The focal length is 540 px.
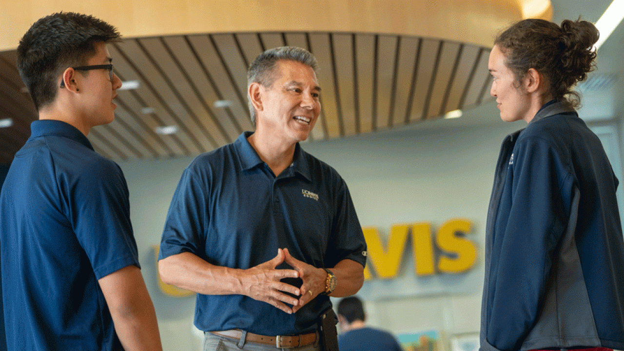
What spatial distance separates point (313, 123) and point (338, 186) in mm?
314

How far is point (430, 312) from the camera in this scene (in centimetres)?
906

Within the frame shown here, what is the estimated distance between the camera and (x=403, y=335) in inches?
354

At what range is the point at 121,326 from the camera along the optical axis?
145 cm

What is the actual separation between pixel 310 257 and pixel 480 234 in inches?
302

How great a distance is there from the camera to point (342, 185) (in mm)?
2490

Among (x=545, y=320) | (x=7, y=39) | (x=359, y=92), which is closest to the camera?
(x=545, y=320)

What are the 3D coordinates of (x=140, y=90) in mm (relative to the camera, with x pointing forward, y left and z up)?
(5539, 1761, 872)

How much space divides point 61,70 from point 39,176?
340mm

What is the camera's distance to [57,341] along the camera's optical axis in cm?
144

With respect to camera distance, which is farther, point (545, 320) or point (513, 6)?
point (513, 6)

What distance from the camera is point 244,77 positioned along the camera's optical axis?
5391 millimetres

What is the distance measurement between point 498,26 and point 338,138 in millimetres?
5075

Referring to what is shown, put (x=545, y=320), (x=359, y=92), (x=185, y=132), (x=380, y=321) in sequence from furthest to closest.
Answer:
1. (x=380, y=321)
2. (x=185, y=132)
3. (x=359, y=92)
4. (x=545, y=320)

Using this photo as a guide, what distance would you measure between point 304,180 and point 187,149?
21.1 ft

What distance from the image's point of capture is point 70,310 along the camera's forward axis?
1.45 metres

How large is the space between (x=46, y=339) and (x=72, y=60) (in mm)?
798

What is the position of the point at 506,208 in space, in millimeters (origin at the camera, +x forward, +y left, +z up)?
(1756, -633, -108)

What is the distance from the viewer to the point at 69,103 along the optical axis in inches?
63.6

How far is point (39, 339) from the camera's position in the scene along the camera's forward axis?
143 centimetres

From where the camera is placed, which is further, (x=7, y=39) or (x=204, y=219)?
(x=7, y=39)

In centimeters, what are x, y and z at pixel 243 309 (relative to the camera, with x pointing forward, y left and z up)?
(202, 26, -50)

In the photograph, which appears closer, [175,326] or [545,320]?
[545,320]
